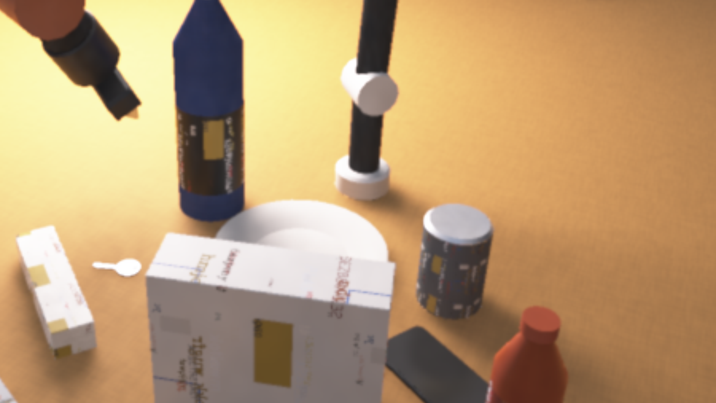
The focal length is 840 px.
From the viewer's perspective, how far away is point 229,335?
0.743 meters

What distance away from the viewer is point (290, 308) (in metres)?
0.717

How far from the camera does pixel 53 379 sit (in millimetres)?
840

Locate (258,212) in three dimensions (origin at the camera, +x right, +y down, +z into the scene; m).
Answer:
(-0.129, 0.014, 1.082)

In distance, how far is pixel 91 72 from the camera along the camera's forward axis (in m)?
0.968

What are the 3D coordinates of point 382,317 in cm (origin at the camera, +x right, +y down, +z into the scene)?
(1.9, 9.5, 71.1)

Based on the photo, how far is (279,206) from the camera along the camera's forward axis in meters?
1.097

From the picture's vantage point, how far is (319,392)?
76.6 cm

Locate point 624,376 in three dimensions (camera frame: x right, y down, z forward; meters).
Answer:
(0.270, 0.177, 0.913)

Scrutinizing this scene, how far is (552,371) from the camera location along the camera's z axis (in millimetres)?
704

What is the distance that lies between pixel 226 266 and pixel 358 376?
149mm

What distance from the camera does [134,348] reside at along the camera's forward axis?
88.6 cm

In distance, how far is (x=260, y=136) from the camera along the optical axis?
1279 millimetres
